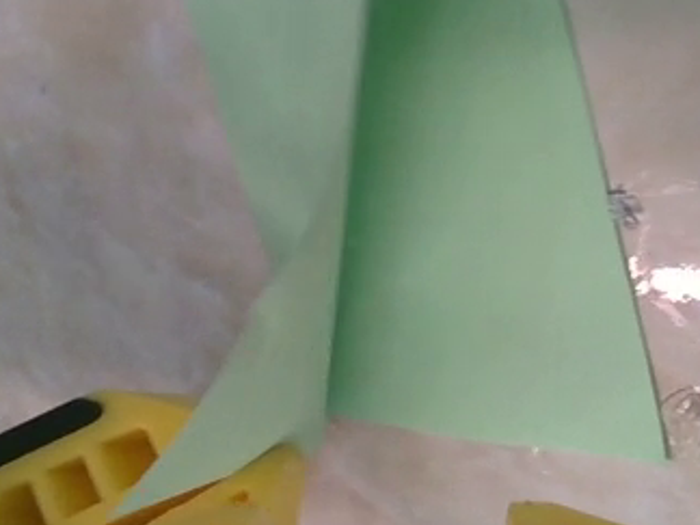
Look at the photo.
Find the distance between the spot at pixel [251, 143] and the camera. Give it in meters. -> about 0.204 m
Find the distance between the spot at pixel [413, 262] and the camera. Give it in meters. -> about 0.181 m
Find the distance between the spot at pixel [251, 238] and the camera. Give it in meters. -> about 0.220 m
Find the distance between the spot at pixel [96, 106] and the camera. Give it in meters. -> about 0.249 m
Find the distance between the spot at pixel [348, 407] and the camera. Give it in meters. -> about 0.218 m
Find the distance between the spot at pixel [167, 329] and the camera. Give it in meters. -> about 0.271 m
